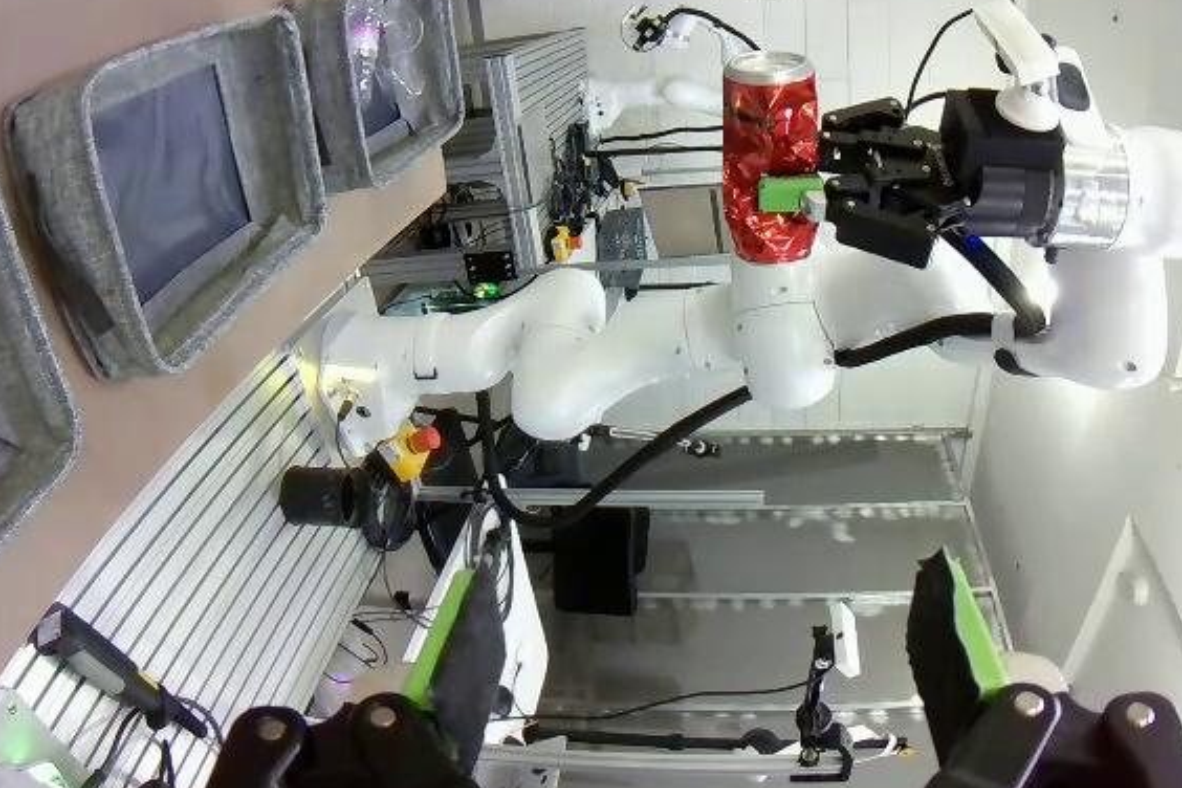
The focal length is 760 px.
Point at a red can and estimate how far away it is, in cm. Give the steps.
Position in the image: (770, 128)
Opposite edges: (724, 157), (816, 157)
Apparent span = 816 - 724 = 92 px
Real span ≈ 5.4 cm
Distance = focal length · real span / apparent span = 760 · 5.4 / 92 = 44.6 cm
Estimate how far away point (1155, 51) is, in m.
1.829
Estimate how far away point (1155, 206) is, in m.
0.409
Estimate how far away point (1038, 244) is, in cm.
43.7
